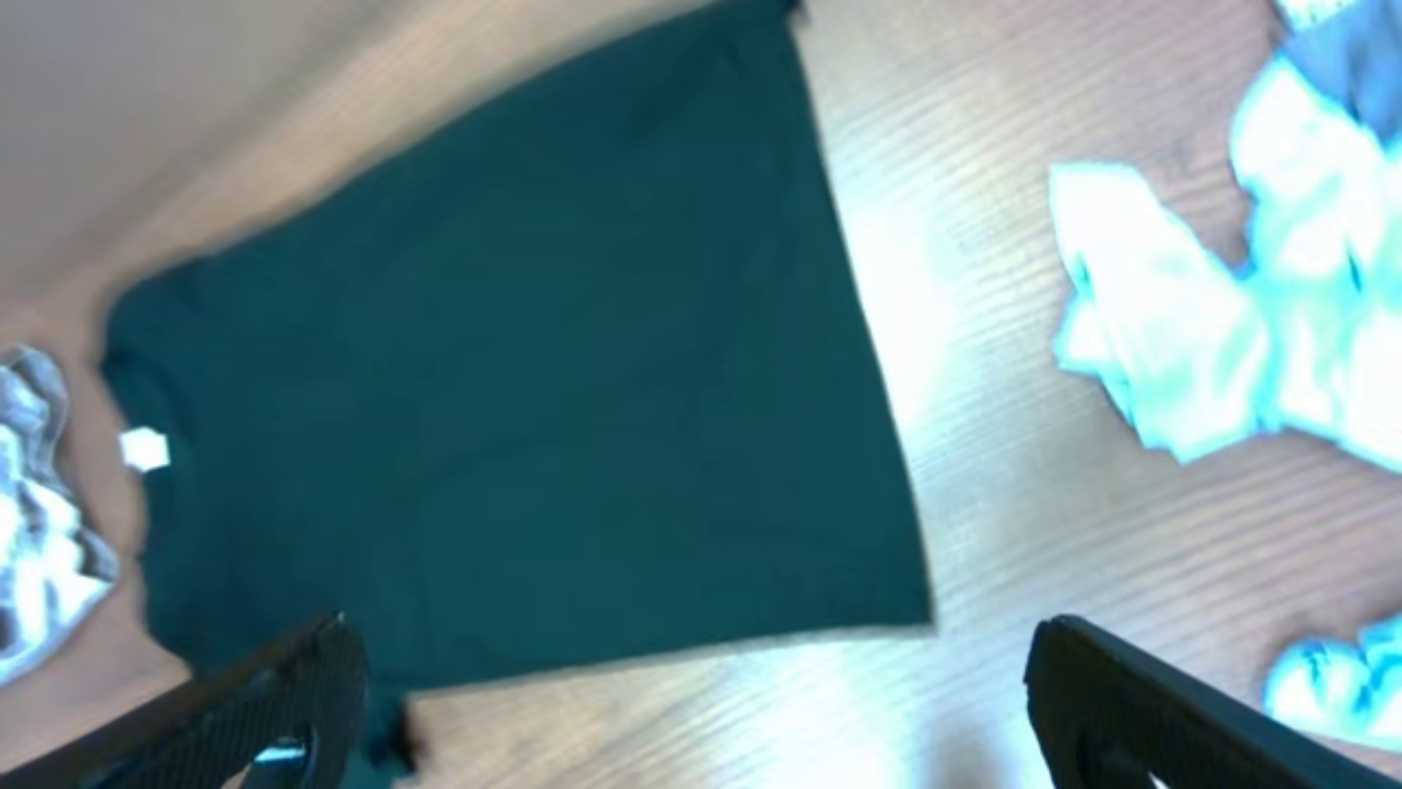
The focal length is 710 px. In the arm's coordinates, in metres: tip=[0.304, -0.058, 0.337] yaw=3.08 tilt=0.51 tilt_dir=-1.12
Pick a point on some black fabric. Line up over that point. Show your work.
Black fabric: pixel (509, 386)
Spot straight below the gripper: (849, 455)
Gap right in the picture ~ -0.235 m
Gap up in the picture ~ 0.042 m
Picture right, in the arm's axes = (cos(yaw), sin(yaw)) = (cos(3.08), sin(3.08)) = (-0.998, 0.062)
Picture up, in the arm's axes = (-sin(yaw), cos(yaw)) = (-0.062, -0.998)
Move = gap right * picture right + gap up * picture up = -0.235 * (-0.998, 0.062) + 0.042 * (-0.062, -0.998) = (0.232, -0.056) m
Goal = tip + move = (0.304, -0.058) + (0.232, -0.056) = (0.536, -0.114) m
Length of the move = sqrt(0.232**2 + (-0.056)**2) = 0.239 m
Lined up before moving (within 0.02 m)? 0.239 >= 0.02, so no
